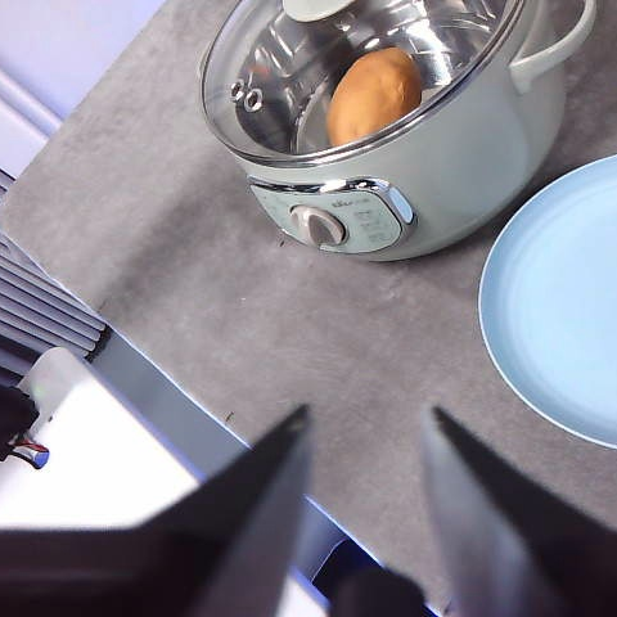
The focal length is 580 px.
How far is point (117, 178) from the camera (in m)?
0.673
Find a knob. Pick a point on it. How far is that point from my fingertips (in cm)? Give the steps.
Where the fingertips would meet: at (368, 418), depth ≈ 13.4 cm
Knob: at (320, 228), depth ≈ 38.3 cm
Ahead = object depth − fingertip depth = 38.3 − 13.4 = 24.9 cm
Right of the fingertips ≈ -3.2 cm
Down from the fingertips ≈ -7.8 cm
Total distance = √(ahead² + right² + down²) = √(24.9² + (-3.2)² + (-7.8)²) = 26.3 cm
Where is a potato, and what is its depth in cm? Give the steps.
Pixel: (379, 89)
Edges: (328, 114), (417, 70)
Apparent size = √((417 − 328)² + (114 − 70)²) = 99 px
Real size ≈ 6.9 cm
Depth = focal length × real size / apparent size = 580 × 6.9 / 99 = 40.4 cm
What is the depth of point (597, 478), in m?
0.332
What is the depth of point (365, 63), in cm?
40.9
